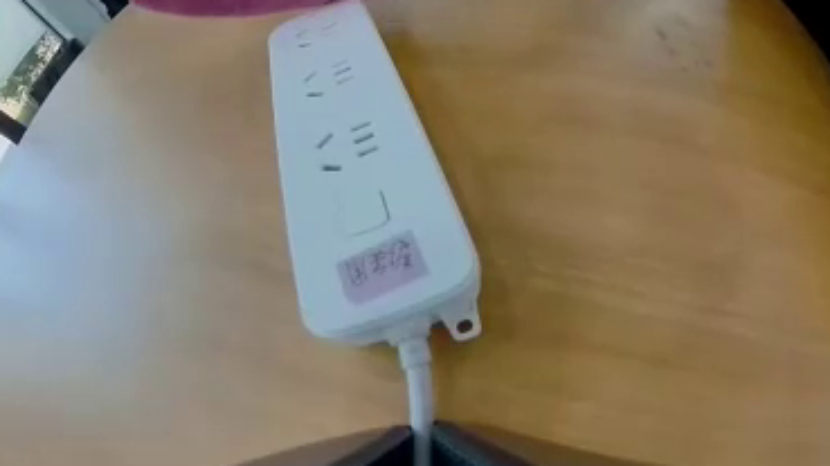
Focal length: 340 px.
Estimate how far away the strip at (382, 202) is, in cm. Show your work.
Actual span ≈ 5.6 cm
Edges: (283, 220), (451, 191)
Apparent span = √((451 − 283)² + (220 − 191)²) = 170 px
Distance from the camera = focal length × actual span / apparent span = 340 × 5.6 / 170 = 11.2 cm
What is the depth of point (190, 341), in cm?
13.4
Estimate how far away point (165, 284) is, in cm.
15.0
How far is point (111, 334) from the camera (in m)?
0.149
